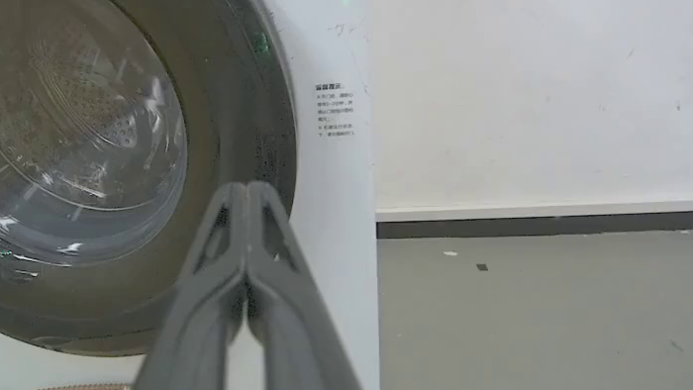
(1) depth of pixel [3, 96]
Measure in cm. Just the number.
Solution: 43.7
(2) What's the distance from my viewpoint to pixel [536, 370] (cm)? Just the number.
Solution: 77.9
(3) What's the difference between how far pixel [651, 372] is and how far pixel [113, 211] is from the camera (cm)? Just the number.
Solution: 28.2
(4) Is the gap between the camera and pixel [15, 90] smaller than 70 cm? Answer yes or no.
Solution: Yes
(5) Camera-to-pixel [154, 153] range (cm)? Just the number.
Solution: 47.4
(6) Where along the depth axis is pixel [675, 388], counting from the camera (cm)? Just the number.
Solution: 75.3
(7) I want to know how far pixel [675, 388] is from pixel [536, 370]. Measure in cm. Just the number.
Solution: 17.1
